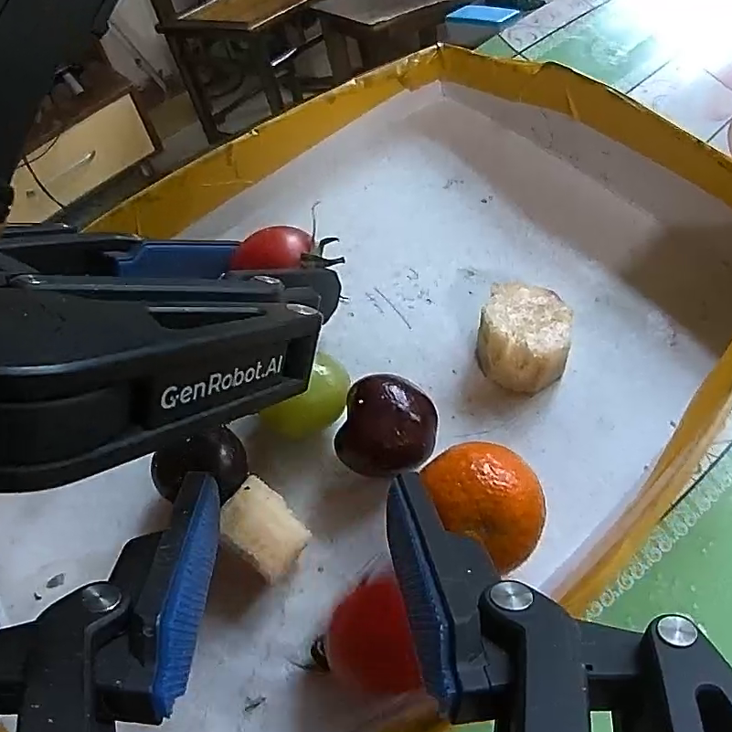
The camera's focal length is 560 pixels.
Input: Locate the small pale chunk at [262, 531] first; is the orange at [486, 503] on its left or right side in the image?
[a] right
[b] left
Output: a
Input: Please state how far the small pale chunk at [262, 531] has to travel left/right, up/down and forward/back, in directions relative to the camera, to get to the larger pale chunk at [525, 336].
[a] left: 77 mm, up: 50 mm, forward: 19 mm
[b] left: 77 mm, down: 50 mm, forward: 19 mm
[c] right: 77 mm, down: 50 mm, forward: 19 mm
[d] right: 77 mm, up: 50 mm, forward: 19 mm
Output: d
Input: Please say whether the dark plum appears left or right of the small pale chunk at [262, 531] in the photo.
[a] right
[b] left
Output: a
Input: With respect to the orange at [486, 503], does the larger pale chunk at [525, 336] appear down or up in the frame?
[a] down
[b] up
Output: b
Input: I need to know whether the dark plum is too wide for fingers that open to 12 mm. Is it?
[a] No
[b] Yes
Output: b
